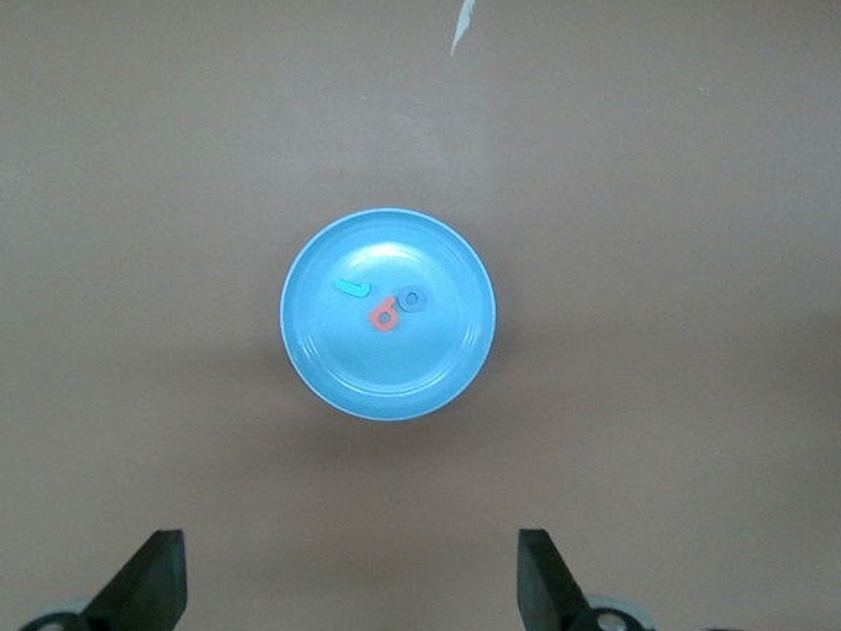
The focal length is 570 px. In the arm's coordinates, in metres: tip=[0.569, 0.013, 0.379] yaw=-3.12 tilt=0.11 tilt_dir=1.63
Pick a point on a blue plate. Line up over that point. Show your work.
Blue plate: pixel (386, 296)
Going straight down, the gripper lands at: (376, 317)
Error right in the image ≈ 0.010 m
Error up in the image ≈ 0.019 m
Image right, in the arm's axes = (cos(yaw), sin(yaw)) = (cos(-3.12), sin(-3.12)) = (-1.000, -0.022)
Image up, in the arm's axes = (-sin(yaw), cos(yaw)) = (0.022, -1.000)
Move = error right * image right + error up * image up = 0.010 * (-1.000, -0.022) + 0.019 * (0.022, -1.000) = (-0.010, -0.019) m
Goal = tip + move = (0.569, 0.013) + (-0.010, -0.019) = (0.559, -0.006) m
Distance to move = sqrt((-0.010)^2 + (-0.019)^2) = 0.021 m
Already lined up (within 0.02 m)? 0.021 >= 0.02, so no
